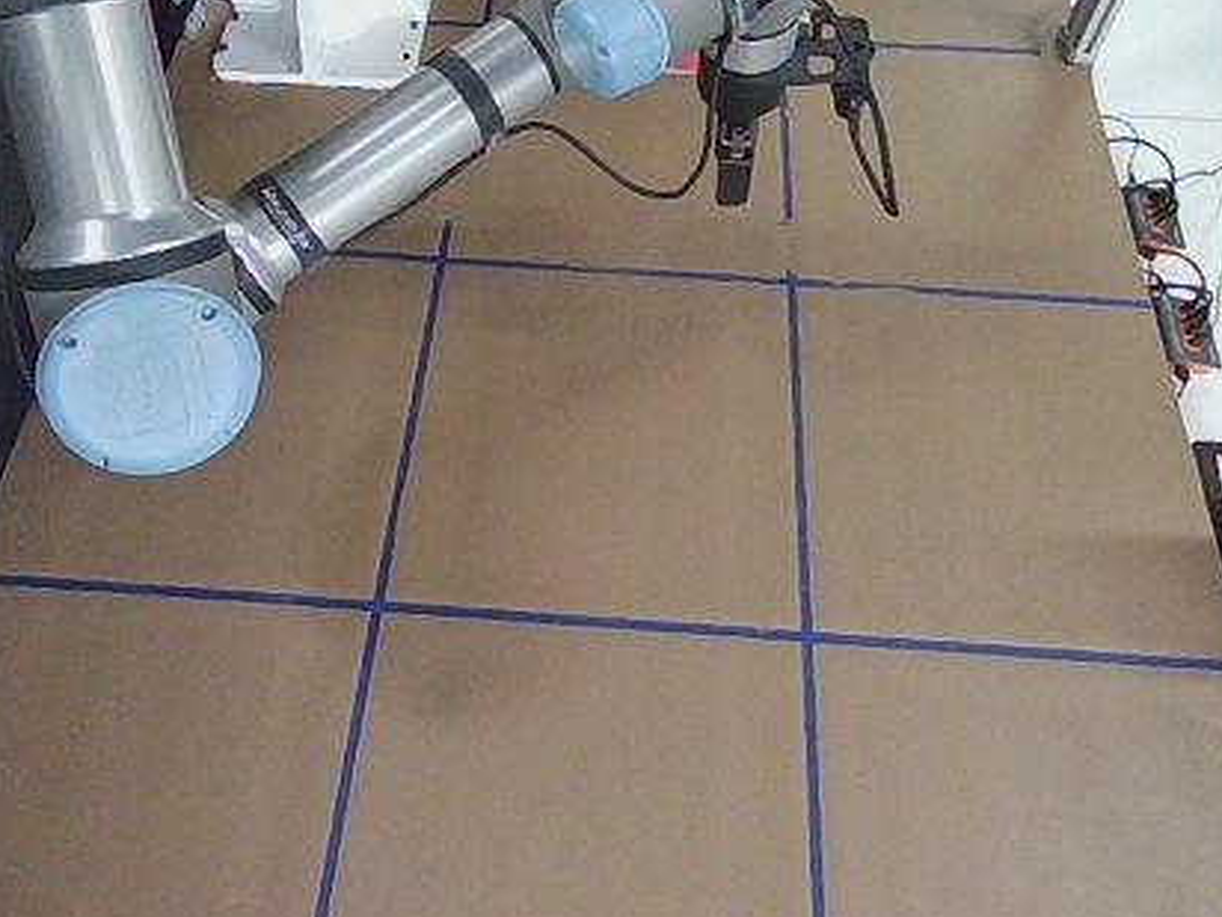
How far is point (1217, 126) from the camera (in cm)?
152.1
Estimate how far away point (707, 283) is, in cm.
123.3
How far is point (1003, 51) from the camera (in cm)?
145.3
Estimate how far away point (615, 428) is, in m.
1.126
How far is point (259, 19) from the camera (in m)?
1.458
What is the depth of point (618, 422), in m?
1.131
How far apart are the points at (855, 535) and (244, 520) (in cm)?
59.5
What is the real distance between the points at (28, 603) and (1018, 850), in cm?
90.3
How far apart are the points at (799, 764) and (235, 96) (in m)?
1.020
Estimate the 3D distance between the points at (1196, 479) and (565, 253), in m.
0.698
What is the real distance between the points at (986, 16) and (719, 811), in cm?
109.1
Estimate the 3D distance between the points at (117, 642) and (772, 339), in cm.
71.4
